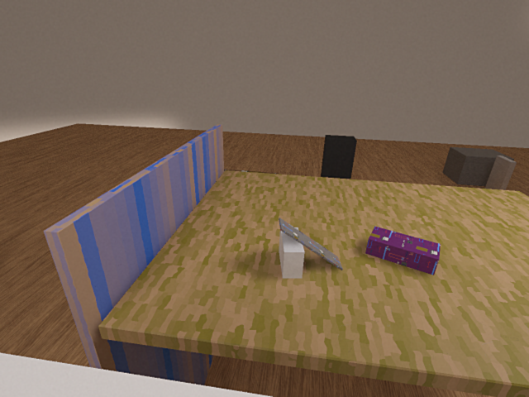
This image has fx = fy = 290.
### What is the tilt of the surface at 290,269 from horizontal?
About 90°

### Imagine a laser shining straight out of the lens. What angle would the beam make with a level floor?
About 25°

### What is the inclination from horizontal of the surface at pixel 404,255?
About 90°

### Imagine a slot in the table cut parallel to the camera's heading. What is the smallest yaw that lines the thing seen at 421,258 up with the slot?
About 59°

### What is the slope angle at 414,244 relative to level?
About 0°

